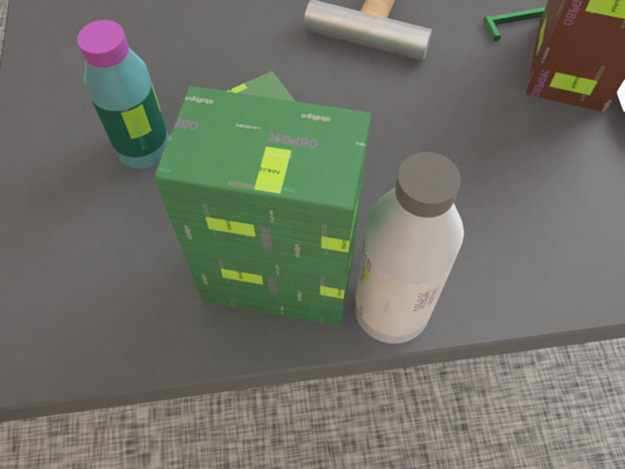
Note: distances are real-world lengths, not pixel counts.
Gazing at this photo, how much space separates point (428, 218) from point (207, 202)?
112 millimetres

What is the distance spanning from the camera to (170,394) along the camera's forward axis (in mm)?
432

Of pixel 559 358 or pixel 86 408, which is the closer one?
pixel 86 408

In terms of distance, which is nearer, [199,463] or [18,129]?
[18,129]

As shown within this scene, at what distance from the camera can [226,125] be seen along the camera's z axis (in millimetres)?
327

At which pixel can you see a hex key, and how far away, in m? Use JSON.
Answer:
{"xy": [508, 19], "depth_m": 0.578}

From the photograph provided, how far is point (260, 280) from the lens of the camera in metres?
0.40

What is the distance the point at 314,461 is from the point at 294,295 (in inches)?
28.07

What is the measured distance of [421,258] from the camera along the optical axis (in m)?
0.33

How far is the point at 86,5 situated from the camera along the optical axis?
59.4 centimetres

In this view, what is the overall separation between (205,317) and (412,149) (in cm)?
21.3

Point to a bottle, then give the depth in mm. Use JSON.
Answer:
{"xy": [408, 249], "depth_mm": 326}

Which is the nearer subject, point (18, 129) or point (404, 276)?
point (404, 276)

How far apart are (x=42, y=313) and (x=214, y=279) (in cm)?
13.4

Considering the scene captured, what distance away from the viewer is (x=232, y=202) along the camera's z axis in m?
0.32

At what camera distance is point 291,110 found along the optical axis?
0.33m

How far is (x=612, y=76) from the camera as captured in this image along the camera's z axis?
497 mm

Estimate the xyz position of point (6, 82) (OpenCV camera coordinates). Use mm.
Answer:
(-265, -132, 548)

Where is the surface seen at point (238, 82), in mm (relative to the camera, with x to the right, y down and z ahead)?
(-64, -132, 548)
